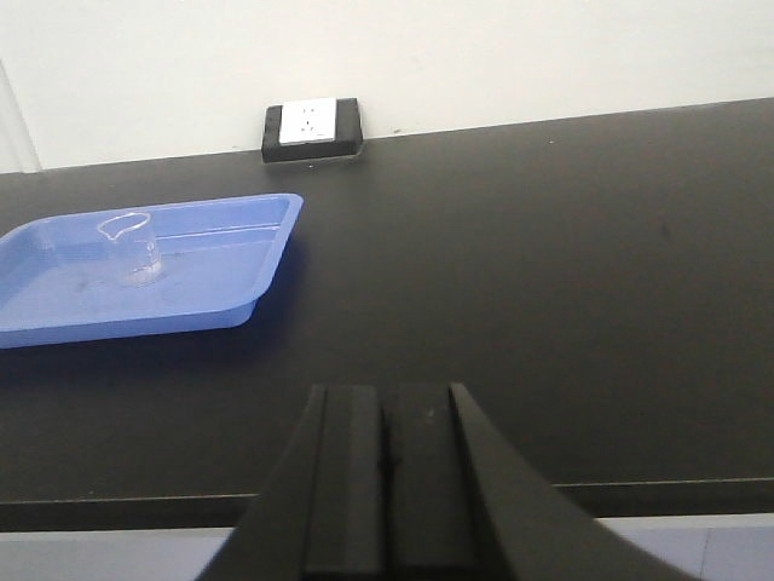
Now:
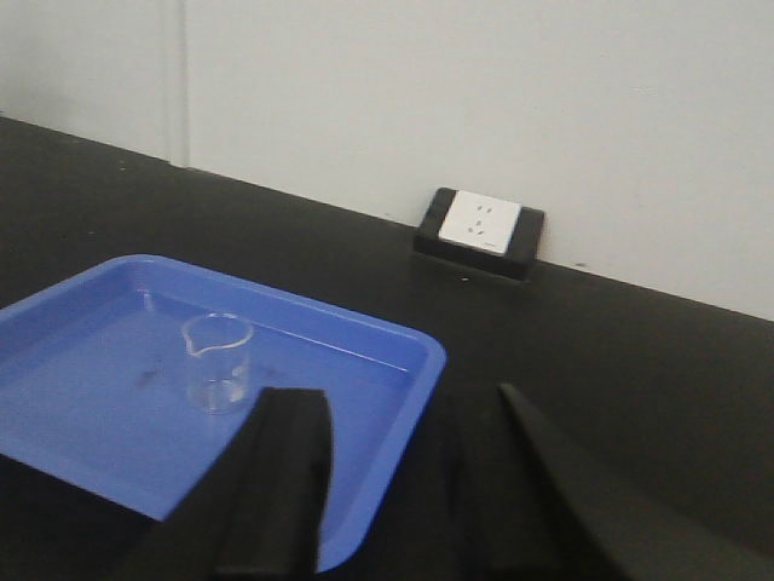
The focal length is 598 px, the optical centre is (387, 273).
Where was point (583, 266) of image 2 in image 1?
[400, 132]
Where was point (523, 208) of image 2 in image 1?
[338, 100]
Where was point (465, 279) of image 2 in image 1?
[310, 166]
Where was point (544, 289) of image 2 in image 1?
[373, 153]
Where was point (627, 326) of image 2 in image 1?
[437, 154]
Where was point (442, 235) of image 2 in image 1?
[282, 141]
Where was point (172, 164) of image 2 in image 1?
[26, 172]
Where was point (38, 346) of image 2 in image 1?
out of view
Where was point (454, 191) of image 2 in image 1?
[280, 106]
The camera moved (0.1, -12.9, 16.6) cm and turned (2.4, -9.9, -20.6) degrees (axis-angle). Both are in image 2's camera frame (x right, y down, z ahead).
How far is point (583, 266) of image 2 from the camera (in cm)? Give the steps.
In image 1: (400, 132)
Lens distortion: small
Without the rotation = (400, 132) rotated by (-2.4, 9.9, 20.6) degrees = (548, 187)
Disparity in y = 187 − 266 = -79 px
Pixels from centre = 187 − 273 = -86 px
Depth = (focal length × move down − pixels from centre × move ahead) / disparity = (598 × (-12.9) − (-86) × 16.6) / (-79) = (-7714.2 − (-1427.6)) / (-79) = -6286.6 / (-79) = 79.6 cm
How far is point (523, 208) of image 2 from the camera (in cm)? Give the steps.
In image 1: (338, 100)
Lens distortion: small
Without the rotation = (338, 100) rotated by (-2.4, 9.9, 20.6) degrees = (499, 137)
Disparity in y = 137 − 208 = -71 px
Pixels from centre = 137 − 273 = -136 px
Depth = (focal length × move down − pixels from centre × move ahead) / disparity = (598 × (-12.9) − (-136) × 16.6) / (-71) = (-7714.2 − (-2257.6)) / (-71) = -5456.6 / (-71) = 76.9 cm
